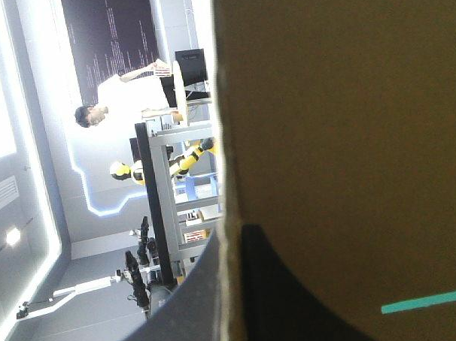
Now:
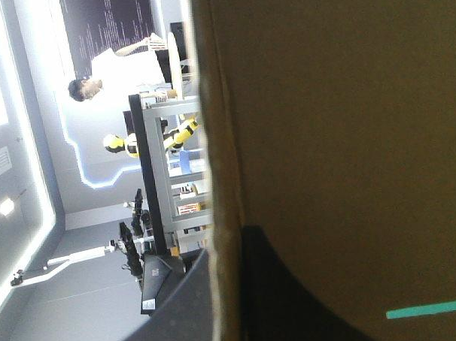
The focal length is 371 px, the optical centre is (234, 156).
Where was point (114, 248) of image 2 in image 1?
[120, 278]
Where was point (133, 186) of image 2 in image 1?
[139, 213]
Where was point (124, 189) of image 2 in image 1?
[130, 217]
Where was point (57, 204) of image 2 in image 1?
[63, 233]
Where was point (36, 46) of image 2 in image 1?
[44, 77]
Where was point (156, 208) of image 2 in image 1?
[162, 235]
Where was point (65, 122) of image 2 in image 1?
[72, 151]
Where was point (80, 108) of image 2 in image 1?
[87, 136]
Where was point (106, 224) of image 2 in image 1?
[112, 253]
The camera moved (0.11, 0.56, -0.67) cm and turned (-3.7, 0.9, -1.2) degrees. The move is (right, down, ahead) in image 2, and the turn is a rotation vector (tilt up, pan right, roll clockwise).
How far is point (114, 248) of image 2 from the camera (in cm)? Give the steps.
Match in image 1: (120, 278)
Lens distortion: small
Corrected for the turn = (120, 278) rotated by (3.7, -0.9, 1.2) degrees = (114, 250)
Shift in y = 250 - 248 = 2 px, too small to triangulate
Depth ~ 176.3 cm
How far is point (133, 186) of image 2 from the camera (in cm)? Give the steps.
Match in image 1: (139, 213)
Lens distortion: small
Corrected for the turn = (139, 213) rotated by (3.7, -0.9, 1.2) degrees = (133, 187)
Shift in y = 187 - 186 = 1 px, too small to triangulate
Depth ~ 450.3 cm
